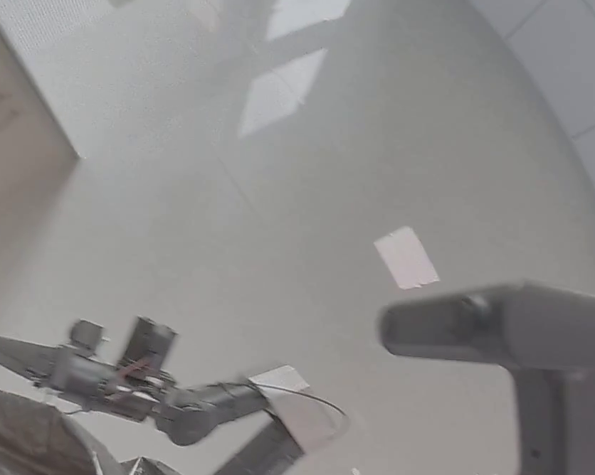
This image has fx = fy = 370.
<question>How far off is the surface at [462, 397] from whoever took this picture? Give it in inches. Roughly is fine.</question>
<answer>Approximately 54 inches</answer>
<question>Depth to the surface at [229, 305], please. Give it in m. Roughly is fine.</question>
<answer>Approximately 1.19 meters</answer>
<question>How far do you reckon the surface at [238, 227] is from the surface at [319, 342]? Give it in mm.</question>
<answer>Approximately 473 millimeters</answer>
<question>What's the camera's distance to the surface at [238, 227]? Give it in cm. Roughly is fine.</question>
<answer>Approximately 126 centimeters</answer>
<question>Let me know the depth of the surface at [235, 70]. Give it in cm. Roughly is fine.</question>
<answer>Approximately 143 centimeters</answer>
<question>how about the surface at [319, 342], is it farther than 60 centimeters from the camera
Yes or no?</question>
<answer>Yes</answer>
